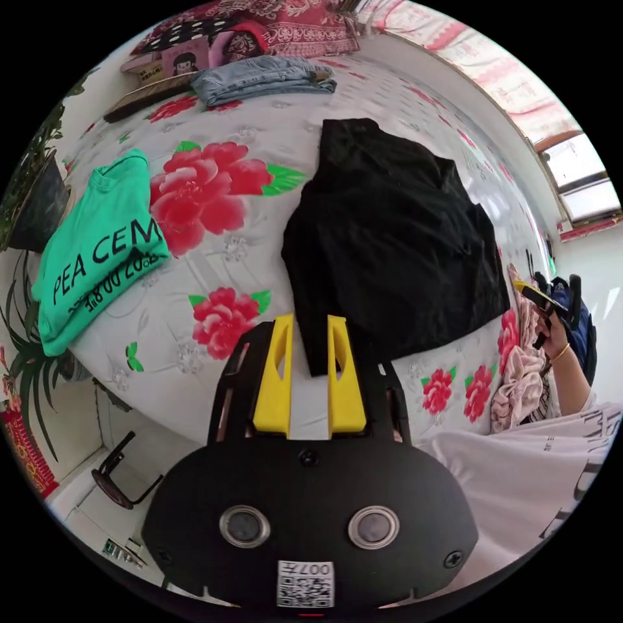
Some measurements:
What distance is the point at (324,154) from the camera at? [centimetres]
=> The camera is 22.3 cm from the point at (324,154).
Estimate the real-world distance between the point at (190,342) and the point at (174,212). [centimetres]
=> They're about 18.8 cm apart.
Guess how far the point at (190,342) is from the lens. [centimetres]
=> That's 18.8 cm.
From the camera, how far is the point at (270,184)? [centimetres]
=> Roughly 22.1 cm from the viewpoint.
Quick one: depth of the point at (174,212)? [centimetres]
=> The point at (174,212) sits about 18.9 cm away.
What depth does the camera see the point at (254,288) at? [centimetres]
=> Somewhere near 21.3 cm.
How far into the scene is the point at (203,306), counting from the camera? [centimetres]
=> Approximately 19.7 cm.
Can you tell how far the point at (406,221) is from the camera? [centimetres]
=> The depth is 25.6 cm.
